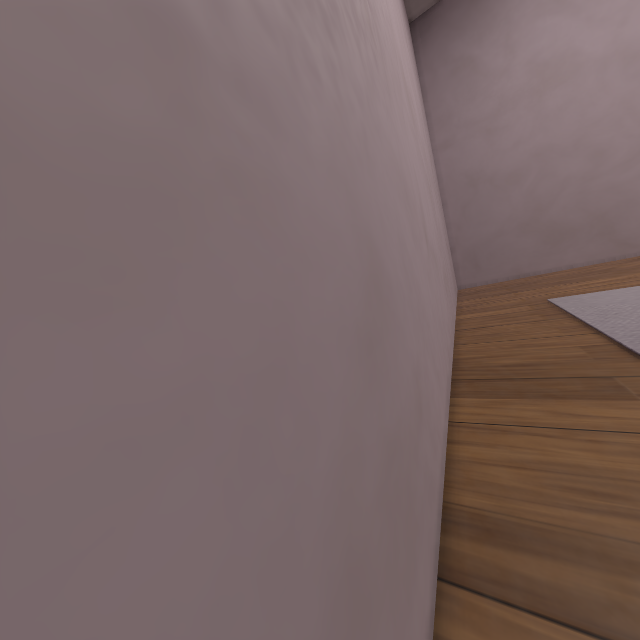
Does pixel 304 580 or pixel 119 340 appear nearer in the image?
pixel 119 340

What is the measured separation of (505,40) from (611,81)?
100.4 centimetres

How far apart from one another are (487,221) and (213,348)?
349.9 centimetres

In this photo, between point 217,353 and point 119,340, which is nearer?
point 119,340

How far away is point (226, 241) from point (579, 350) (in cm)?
134.2

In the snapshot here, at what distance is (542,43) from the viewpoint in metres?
2.28

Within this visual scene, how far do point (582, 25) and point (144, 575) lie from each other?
13.473ft

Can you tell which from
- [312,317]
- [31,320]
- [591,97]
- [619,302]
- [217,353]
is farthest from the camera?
[591,97]

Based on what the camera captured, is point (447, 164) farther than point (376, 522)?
Yes

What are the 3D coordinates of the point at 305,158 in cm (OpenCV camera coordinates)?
(-1.4, -15.1, 23.1)

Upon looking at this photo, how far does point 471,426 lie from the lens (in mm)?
702

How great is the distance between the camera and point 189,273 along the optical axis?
11.7 cm

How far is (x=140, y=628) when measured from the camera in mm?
83

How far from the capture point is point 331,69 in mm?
330

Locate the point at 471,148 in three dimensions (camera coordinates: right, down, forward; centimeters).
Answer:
(166.5, -188.4, 270.6)

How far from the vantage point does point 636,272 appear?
1800 millimetres

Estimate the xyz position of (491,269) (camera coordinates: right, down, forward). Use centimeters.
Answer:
(200.9, -59.2, 288.5)

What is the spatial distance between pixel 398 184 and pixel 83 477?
73.7 centimetres

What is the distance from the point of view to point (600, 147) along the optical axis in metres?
2.27

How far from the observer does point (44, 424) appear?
0.236 ft

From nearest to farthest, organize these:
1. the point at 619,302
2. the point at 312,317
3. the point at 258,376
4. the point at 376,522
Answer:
the point at 258,376
the point at 312,317
the point at 376,522
the point at 619,302

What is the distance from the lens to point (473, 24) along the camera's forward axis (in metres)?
2.47

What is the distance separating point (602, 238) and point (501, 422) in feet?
9.93
